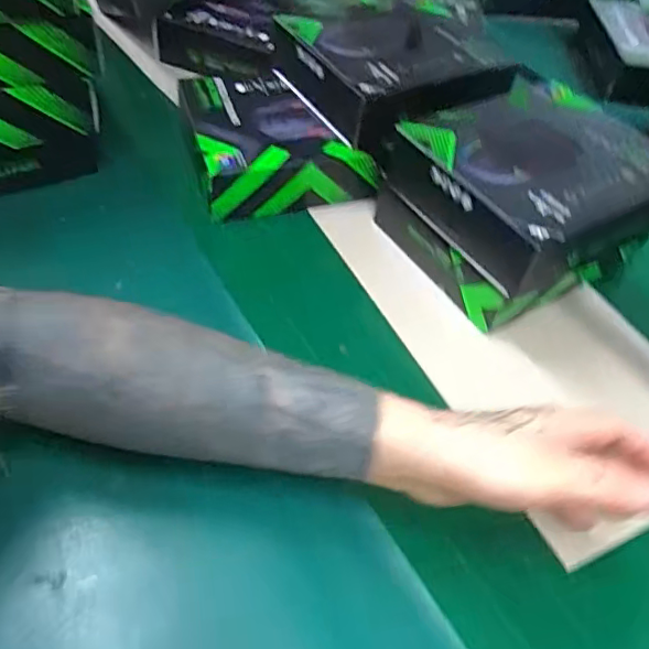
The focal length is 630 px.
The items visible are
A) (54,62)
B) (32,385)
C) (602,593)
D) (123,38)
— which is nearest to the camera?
(32,385)

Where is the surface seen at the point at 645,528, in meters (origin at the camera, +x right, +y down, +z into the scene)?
(0.201, 0.127, 0.403)

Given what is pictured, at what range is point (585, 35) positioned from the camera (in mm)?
908

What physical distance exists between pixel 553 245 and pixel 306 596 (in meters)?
0.275

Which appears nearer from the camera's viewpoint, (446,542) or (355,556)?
(355,556)

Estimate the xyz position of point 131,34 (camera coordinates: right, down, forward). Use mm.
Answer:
(-235, -353, 760)

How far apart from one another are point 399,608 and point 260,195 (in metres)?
0.353

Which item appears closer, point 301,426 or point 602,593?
point 301,426

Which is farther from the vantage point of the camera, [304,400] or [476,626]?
[476,626]

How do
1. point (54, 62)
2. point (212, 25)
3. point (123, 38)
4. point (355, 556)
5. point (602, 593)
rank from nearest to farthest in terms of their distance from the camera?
point (355, 556) → point (602, 593) → point (54, 62) → point (212, 25) → point (123, 38)

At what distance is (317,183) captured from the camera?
1.850 ft

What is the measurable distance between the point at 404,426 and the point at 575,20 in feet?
2.676

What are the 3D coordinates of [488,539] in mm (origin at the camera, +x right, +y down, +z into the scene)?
(105, 138, 413)

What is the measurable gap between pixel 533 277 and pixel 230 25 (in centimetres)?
46.8

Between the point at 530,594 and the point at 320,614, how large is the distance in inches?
5.67

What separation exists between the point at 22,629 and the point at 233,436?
144 millimetres

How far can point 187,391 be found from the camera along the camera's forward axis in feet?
1.084

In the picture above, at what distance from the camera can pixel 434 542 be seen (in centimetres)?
41.6

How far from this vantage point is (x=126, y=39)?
0.768m

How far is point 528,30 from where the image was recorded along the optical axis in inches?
35.90

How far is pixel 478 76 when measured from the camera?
569 millimetres

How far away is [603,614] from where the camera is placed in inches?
15.47

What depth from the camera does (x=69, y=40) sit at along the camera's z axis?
0.462m
